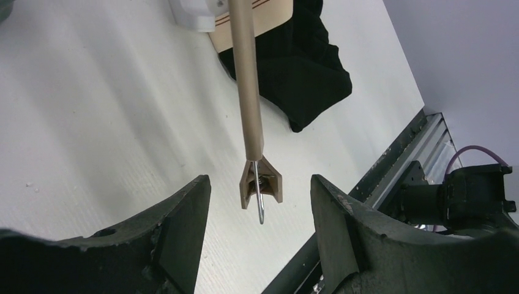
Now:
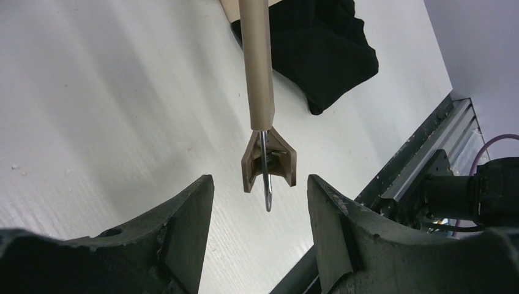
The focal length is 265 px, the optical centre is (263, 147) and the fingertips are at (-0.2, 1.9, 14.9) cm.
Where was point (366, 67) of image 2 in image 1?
[340, 88]
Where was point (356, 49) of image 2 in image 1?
[331, 73]
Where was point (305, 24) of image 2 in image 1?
[283, 53]
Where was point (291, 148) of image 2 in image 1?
[277, 173]
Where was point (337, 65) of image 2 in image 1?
[314, 88]
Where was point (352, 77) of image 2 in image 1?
[328, 98]
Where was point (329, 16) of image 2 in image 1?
[305, 45]
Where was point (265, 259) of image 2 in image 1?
[253, 265]
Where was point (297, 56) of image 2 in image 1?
[278, 81]
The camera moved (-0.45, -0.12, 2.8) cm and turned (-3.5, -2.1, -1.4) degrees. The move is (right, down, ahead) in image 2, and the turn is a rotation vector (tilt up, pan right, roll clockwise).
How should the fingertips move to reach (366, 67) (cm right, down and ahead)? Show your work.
In image 1: (340, 88)
Lens distortion: small
Without the rotation = (340, 88) rotated by (3.5, 2.1, 1.4) degrees = (354, 72)
Disparity in x = 354 - 366 = -12 px
Pixels from centre = 354 - 263 = 91 px
Depth = (focal length * move right - pixels from centre * move ahead) / disparity = (265 * (-0.45) - 91 * 2.8) / (-12) = (-119.25 - 254.8) / (-12) = -374.05 / (-12) = 31.2 cm
Right of the camera ≈ 12.2 cm
Down from the camera ≈ -9.6 cm
From the fingertips = (right, down, depth) - fingertips = (12.2, -9.6, 31.2) - (-0.2, 1.9, 14.9) = (12.4, -11.5, 16.3) cm
Between the fingers? no
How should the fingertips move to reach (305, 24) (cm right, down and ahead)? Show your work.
In image 1: (283, 53)
Lens distortion: small
Without the rotation = (283, 53) rotated by (3.5, 2.1, 1.4) degrees = (296, 35)
Disparity in y = 35 - 24 = 11 px
Pixels from centre = 35 - 147 = -112 px
Depth = (focal length * move down - pixels from centre * move ahead) / disparity = (265 * (-0.12) - (-112) * 2.8) / 11 = (-31.8 - (-313.6)) / 11 = 281.8 / 11 = 25.6 cm
Right of the camera = (x - centre x) * depth / focal length = (305 - 263) * 25.6 / 265 = 4.1 cm
Down from the camera = (y - centre y) * depth / focal length = (24 - 147) * 25.6 / 265 = -11.9 cm
From the fingertips = (right, down, depth) - fingertips = (4.1, -11.9, 25.6) - (-0.2, 1.9, 14.9) = (4.3, -13.8, 10.7) cm
Between the fingers? no
